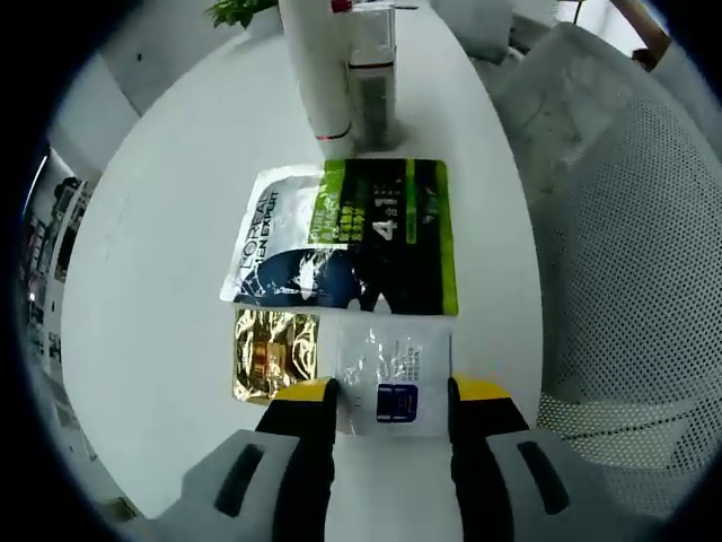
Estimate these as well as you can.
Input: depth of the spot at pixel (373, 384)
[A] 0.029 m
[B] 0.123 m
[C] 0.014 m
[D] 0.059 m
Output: B
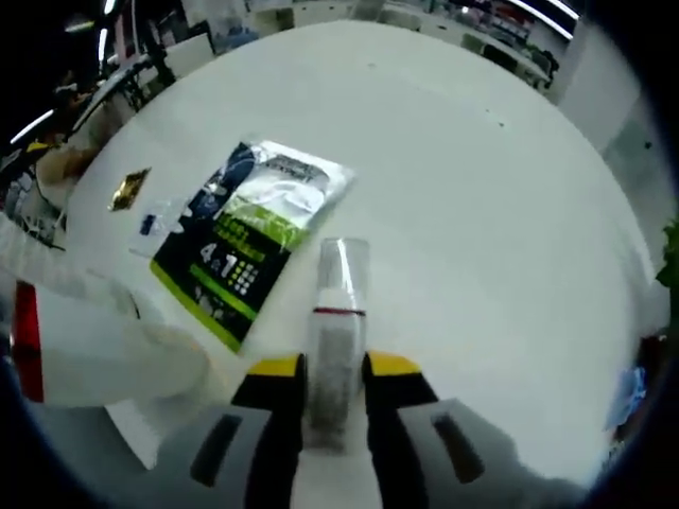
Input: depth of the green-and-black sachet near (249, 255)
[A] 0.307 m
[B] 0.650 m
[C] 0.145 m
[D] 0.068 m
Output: C
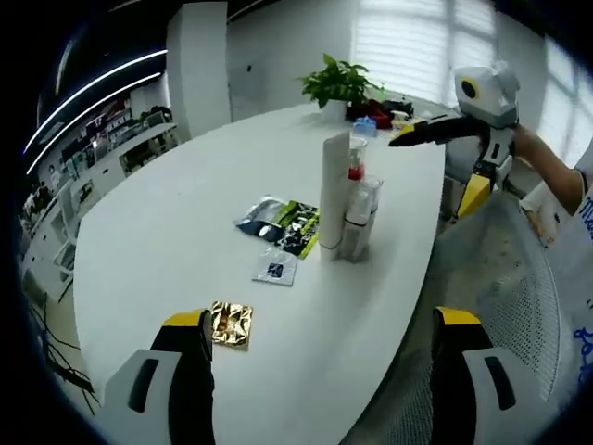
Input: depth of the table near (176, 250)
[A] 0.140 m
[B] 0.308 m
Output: B
